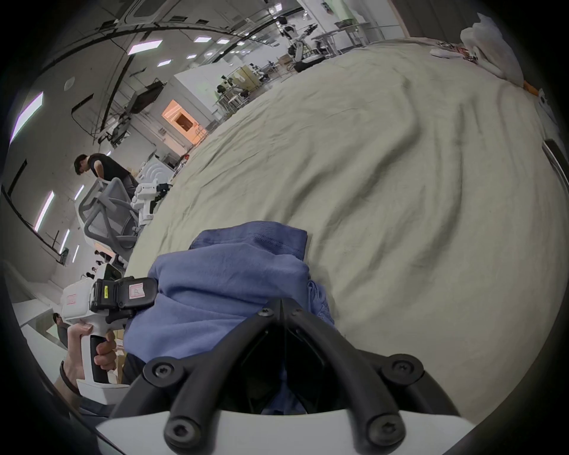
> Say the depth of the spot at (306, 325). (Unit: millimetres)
Roughly 70 millimetres
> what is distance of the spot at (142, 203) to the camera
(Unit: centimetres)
Roughly 79.7 centimetres
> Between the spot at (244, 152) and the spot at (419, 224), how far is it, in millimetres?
Roughly 312 millimetres
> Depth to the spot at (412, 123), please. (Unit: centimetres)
Roughly 11.8 centimetres
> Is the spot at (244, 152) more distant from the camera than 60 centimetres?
Nope
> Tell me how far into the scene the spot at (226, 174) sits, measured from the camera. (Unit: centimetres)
Roughly 29.7 centimetres
